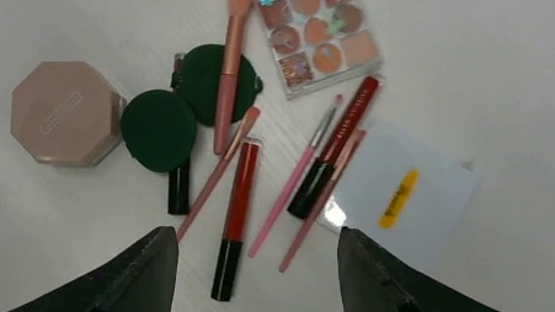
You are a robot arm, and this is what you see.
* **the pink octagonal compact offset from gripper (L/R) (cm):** 11.5 to the left
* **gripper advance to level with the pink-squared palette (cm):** 18.9
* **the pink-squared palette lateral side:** right
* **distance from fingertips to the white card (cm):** 17.3
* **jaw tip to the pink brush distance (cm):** 17.7
